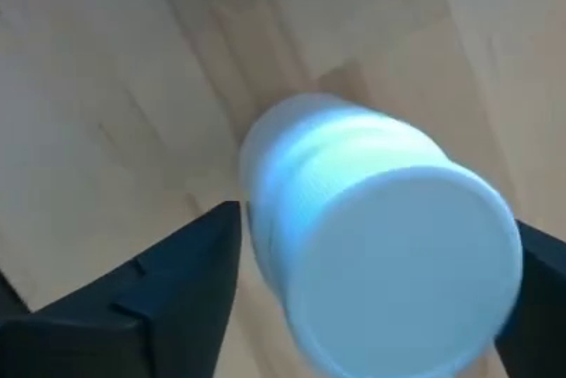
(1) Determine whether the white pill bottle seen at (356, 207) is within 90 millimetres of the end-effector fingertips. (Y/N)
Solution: Y
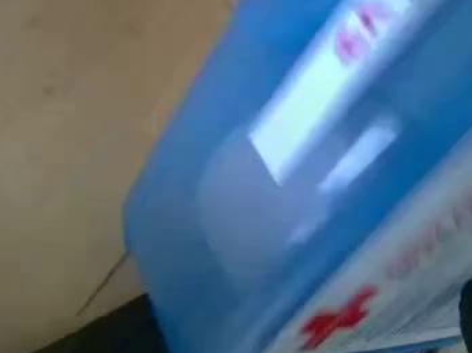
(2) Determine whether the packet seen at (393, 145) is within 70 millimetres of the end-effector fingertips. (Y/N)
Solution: Y
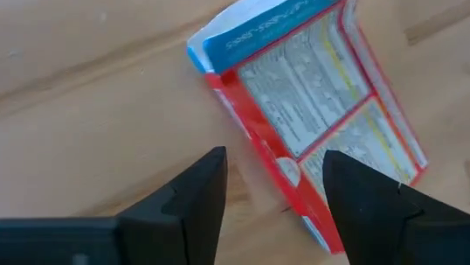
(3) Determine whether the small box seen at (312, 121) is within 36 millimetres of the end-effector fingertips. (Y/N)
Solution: N
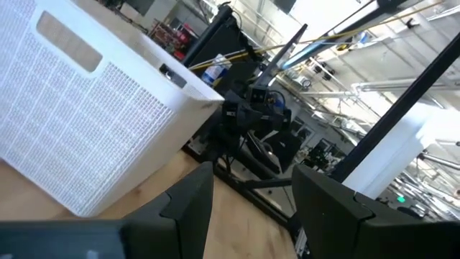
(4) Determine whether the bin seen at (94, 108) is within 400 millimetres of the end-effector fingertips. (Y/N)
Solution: Y
